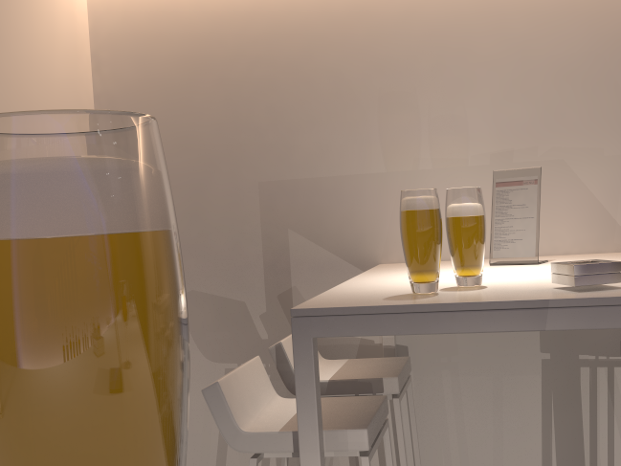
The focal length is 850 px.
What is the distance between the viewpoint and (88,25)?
3.67m

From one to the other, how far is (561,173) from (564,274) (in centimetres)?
135

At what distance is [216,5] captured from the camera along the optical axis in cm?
354

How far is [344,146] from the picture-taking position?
3.45 metres

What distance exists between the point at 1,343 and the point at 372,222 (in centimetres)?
313

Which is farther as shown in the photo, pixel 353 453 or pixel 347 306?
pixel 353 453

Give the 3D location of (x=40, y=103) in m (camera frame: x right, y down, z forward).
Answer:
(-1.04, -0.50, 3.25)

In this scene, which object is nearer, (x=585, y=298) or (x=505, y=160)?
(x=585, y=298)

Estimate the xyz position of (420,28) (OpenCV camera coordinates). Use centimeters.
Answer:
(44, -81, 337)

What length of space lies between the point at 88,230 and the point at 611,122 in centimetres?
316

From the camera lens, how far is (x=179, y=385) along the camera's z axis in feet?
1.21

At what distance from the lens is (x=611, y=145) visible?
10.6 ft

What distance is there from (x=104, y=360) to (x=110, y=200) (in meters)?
0.06

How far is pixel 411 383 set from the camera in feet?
10.5

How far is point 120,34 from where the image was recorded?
3.64 m

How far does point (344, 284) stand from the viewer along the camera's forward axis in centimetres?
255

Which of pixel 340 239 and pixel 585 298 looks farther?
pixel 340 239

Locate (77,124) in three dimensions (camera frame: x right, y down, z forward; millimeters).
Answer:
(-94, -43, 339)

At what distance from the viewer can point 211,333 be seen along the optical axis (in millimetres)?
3599

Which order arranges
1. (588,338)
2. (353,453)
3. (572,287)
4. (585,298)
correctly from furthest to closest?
(588,338) → (353,453) → (572,287) → (585,298)

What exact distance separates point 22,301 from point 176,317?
7 cm

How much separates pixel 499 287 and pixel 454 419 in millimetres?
1365

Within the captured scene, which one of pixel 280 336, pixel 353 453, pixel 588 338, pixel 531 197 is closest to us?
pixel 353 453
